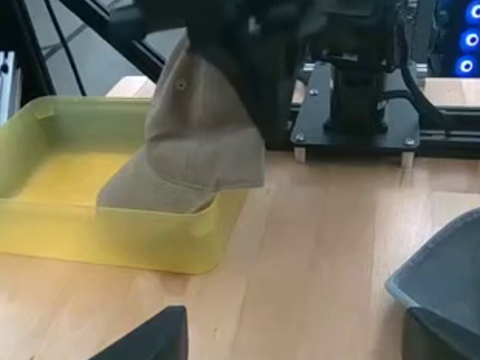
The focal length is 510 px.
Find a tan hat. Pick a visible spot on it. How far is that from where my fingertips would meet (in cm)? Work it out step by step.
Where the fingertips would meet: at (292, 340), depth ≈ 10.9 cm
Tan hat: at (200, 157), depth ≈ 35.7 cm
Forward = object depth - fingertip depth = 35.7 - 10.9 = 24.8 cm
Right of the fingertips ≈ -4.1 cm
Down from the fingertips ≈ -8.7 cm
Straight-line distance = sqrt(forward^2 + right^2 + down^2) = sqrt(24.8^2 + (-4.1)^2 + (-8.7)^2) = 26.6 cm
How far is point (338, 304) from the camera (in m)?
0.37
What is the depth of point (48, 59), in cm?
55.9
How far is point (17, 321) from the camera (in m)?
0.39
